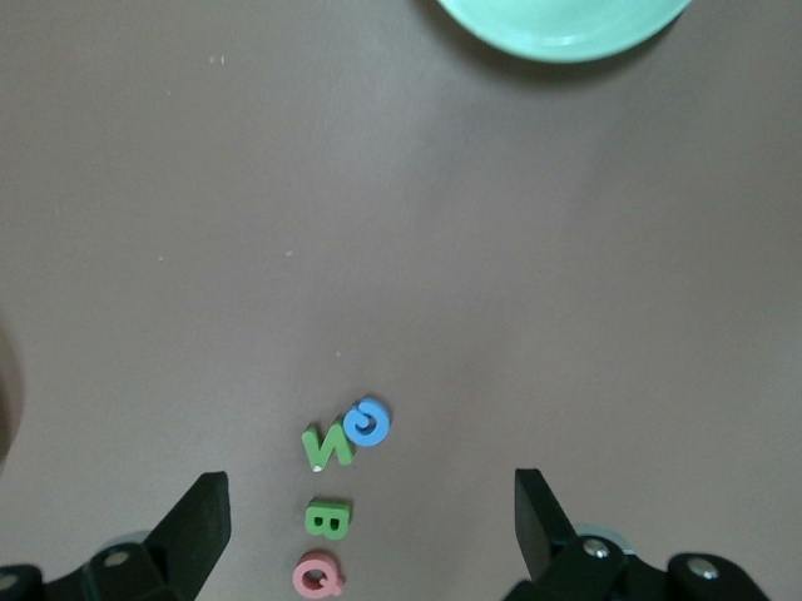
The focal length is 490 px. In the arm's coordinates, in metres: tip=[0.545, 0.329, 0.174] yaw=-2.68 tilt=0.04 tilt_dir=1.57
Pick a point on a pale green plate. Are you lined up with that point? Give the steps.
Pale green plate: pixel (541, 30)
Where the gripper would land: (390, 349)
Offset right in the image: about 0.098 m
Offset up in the image: about 0.207 m
Image right, in the arm's axes = (cos(yaw), sin(yaw)) = (cos(-2.68), sin(-2.68)) = (-0.895, -0.445)
Image up, in the arm's axes = (-sin(yaw), cos(yaw)) = (0.445, -0.895)
Move = offset right * image right + offset up * image up = 0.098 * (-0.895, -0.445) + 0.207 * (0.445, -0.895) = (0.004, -0.229) m
New position = tip + move = (0.545, 0.329) + (0.004, -0.229) = (0.549, 0.100) m
Length of the move = sqrt(0.004^2 + (-0.229)^2) = 0.229 m
Lined up (within 0.02 m)? 0.229 >= 0.02, so no
